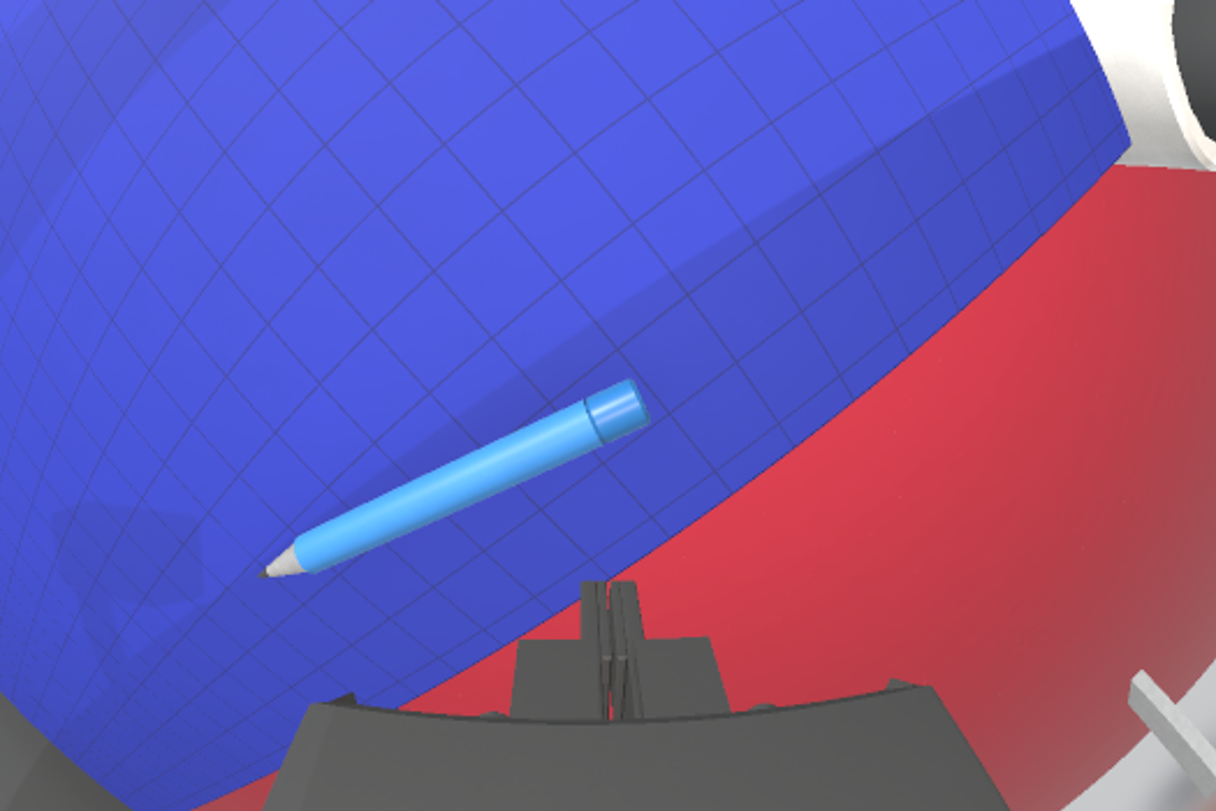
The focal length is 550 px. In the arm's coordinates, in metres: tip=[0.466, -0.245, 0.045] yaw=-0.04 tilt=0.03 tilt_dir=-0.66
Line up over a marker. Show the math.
Marker: at (469, 480)
Where the gripper would land: (595, 509)
Error right in the image: about -0.034 m
Error up in the image: about 0.016 m
Image right, in the arm's axes = (cos(yaw), sin(yaw)) = (cos(-0.04), sin(-0.04)) = (0.999, -0.040)
Image up, in the arm's axes = (-sin(yaw), cos(yaw)) = (0.040, 0.999)
Move = error right * image right + error up * image up = -0.034 * (0.999, -0.040) + 0.016 * (0.040, 0.999) = (-0.033, 0.017) m
New position = tip + move = (0.466, -0.245) + (-0.033, 0.017) = (0.433, -0.228) m
Length of the move = sqrt((-0.033)^2 + 0.017^2) = 0.037 m
Lined up before moving (within 0.02 m)? 0.037 >= 0.02, so no
